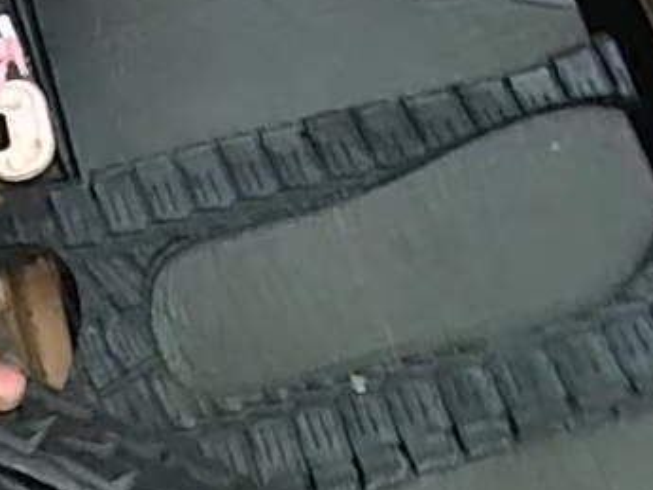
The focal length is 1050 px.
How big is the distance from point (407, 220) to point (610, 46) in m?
0.14

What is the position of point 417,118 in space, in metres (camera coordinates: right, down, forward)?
(0.048, -0.067, 0.555)

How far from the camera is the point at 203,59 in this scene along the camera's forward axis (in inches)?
22.56

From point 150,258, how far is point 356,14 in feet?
0.60

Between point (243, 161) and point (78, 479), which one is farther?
point (243, 161)

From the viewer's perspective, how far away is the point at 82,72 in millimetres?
578

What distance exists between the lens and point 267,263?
0.53m

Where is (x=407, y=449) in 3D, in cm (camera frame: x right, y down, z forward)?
(3.8, 9.5, 48.4)

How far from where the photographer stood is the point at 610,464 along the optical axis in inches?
19.99

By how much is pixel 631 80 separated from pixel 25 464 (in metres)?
0.39

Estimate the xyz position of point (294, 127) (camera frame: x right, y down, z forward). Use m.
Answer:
(-0.017, -0.061, 0.546)

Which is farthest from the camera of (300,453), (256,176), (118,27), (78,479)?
(118,27)

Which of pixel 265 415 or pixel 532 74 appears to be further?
pixel 532 74

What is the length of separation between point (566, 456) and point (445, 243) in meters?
0.12

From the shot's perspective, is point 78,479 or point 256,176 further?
point 256,176

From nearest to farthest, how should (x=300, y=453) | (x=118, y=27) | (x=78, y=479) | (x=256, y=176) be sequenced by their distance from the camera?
1. (x=78, y=479)
2. (x=300, y=453)
3. (x=256, y=176)
4. (x=118, y=27)

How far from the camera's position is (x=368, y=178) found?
1.789 ft

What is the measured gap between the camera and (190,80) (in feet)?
1.86

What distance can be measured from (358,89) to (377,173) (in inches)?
1.95

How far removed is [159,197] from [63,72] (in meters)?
0.11

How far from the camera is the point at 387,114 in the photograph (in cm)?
55.5

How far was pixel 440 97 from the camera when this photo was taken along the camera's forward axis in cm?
56.2

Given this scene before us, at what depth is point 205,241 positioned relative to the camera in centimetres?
52.8
